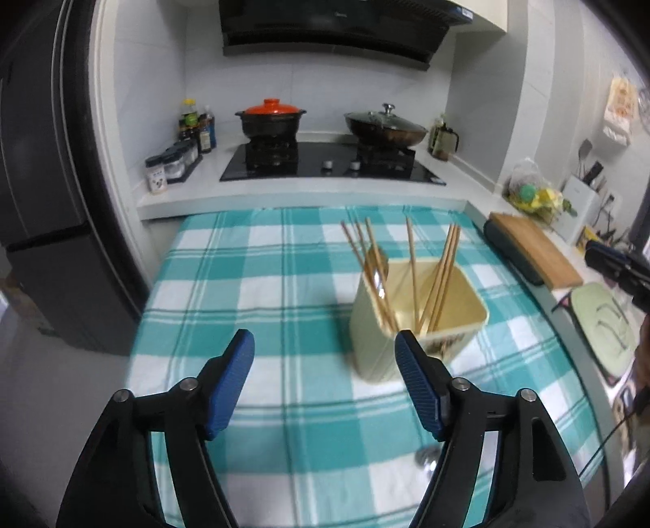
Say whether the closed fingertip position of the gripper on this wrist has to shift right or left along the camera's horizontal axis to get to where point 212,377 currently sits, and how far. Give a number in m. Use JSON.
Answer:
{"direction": "left", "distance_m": 0.039}

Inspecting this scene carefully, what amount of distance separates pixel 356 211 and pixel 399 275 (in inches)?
14.06

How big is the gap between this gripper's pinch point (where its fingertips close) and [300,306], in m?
0.302

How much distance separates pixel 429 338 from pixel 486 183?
0.916m

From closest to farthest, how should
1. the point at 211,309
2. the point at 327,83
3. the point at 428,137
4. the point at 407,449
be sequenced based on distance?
1. the point at 407,449
2. the point at 211,309
3. the point at 327,83
4. the point at 428,137

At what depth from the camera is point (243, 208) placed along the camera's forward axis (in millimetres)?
637

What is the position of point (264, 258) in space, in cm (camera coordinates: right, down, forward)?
(-12.2, -2.1, 51.2)

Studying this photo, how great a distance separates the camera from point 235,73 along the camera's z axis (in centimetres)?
79.0

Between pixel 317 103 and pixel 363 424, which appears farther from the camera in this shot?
pixel 317 103

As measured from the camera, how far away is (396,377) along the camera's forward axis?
32.6cm

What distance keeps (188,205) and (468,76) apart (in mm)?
1272

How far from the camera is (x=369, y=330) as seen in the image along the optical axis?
0.966ft

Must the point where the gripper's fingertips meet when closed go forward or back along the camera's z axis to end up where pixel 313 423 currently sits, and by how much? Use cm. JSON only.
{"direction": "forward", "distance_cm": 15.1}

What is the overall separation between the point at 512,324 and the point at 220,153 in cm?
111.2

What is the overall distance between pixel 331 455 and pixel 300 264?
13.98 inches

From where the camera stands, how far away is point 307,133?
3.397 ft

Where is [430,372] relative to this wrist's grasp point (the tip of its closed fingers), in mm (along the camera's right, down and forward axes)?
(40, 4, -49)

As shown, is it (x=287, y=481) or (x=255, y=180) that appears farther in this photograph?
(x=255, y=180)

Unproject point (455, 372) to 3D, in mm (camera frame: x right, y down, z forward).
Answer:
(216, 169, 342)

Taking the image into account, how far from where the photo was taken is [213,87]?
2.655ft

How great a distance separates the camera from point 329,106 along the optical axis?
3.179 ft

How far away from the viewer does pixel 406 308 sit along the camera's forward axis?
1.363 feet

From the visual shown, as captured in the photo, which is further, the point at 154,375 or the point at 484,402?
the point at 154,375

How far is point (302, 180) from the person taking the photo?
2.262 feet

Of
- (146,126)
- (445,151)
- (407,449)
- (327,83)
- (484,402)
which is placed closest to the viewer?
(484,402)

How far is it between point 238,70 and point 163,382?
44.92 inches

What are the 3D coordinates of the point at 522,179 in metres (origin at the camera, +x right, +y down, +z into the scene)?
(0.762, -0.342, 0.685)
